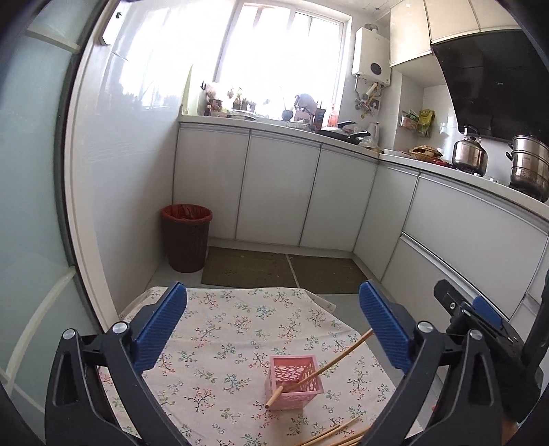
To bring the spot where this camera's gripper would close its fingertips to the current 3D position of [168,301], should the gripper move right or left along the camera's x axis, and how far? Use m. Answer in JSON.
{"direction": "left", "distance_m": 0.051}

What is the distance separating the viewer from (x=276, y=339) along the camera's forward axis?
44.1 cm

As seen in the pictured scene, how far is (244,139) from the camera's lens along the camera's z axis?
3.478 feet

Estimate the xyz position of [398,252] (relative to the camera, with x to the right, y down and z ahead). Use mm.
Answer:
(642, 142, 954)

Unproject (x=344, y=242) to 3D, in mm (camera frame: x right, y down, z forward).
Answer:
(477, 122, 1390)

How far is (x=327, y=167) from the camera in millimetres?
1173

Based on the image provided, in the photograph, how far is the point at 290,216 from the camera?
1.264m

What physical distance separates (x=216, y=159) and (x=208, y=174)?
92 millimetres

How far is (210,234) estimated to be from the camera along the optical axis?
1249 mm

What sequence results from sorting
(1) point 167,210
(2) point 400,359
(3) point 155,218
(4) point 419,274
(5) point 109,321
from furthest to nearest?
(1) point 167,210 > (3) point 155,218 > (4) point 419,274 > (5) point 109,321 > (2) point 400,359

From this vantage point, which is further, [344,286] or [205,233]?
[344,286]

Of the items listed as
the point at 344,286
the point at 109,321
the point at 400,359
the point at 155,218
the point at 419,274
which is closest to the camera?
the point at 400,359

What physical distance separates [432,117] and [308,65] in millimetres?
1159

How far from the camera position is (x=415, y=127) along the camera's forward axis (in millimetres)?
1267

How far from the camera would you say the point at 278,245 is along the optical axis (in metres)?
1.350

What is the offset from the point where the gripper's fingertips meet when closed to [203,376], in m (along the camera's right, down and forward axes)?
(-0.135, 0.256, 0.181)

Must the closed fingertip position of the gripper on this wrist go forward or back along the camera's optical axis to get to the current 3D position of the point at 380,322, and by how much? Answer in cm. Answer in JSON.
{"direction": "back", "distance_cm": 4.5}

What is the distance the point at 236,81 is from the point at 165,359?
73.96 inches

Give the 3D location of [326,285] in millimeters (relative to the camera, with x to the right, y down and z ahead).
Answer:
(290, 342, 1136)

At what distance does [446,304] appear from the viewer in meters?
0.122

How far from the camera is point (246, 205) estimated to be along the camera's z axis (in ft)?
3.951

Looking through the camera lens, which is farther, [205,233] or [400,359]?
[205,233]

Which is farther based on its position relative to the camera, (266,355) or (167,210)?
(167,210)

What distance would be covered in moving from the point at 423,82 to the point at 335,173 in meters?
1.267

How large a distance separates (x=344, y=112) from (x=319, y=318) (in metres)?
1.678

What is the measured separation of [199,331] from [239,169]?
0.890m

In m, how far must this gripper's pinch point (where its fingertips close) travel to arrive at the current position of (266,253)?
1.239
